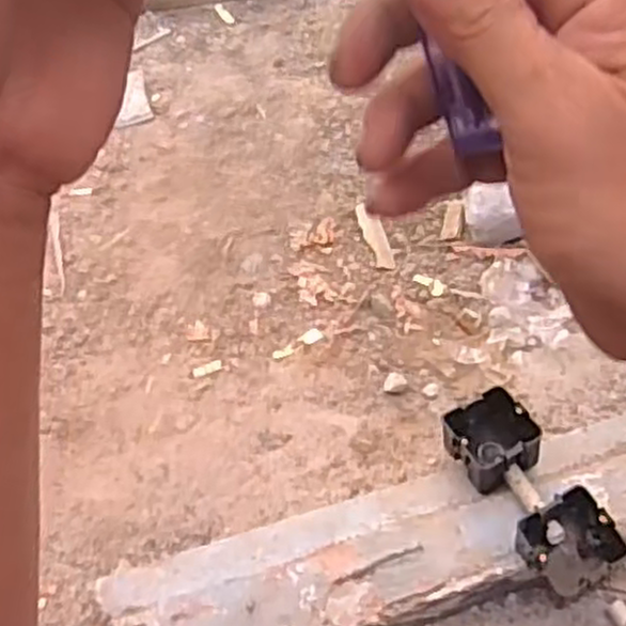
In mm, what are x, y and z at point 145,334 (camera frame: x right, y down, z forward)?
(-193, 24, 996)

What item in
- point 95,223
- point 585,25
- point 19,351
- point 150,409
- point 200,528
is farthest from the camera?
point 95,223

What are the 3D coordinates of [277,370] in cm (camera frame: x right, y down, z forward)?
(-3.7, 6.1, 91.7)

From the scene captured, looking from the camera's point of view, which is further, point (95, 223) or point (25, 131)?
point (95, 223)

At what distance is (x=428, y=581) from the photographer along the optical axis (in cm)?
67.9

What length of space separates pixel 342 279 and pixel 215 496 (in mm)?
314

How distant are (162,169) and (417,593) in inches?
29.41

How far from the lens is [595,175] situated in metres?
0.176

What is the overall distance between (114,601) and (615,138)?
637 millimetres

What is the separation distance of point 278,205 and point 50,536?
1.616ft

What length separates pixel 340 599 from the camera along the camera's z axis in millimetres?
680

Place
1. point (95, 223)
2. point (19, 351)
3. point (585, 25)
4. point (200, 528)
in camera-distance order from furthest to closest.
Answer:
point (95, 223) → point (200, 528) → point (19, 351) → point (585, 25)

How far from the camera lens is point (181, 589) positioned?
0.701 m

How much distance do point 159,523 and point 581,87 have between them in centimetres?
71.5

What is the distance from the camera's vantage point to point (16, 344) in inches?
9.06

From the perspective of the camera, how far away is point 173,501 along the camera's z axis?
32.57 inches

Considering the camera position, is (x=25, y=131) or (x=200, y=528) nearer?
(x=25, y=131)

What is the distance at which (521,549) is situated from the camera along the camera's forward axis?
0.681 m

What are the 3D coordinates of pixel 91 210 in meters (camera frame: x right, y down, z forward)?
(-0.302, -0.142, 1.164)

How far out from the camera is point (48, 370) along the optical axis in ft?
3.235

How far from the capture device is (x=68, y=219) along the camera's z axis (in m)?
1.150

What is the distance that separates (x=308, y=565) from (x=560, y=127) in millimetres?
584

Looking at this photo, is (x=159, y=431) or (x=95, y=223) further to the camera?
(x=95, y=223)
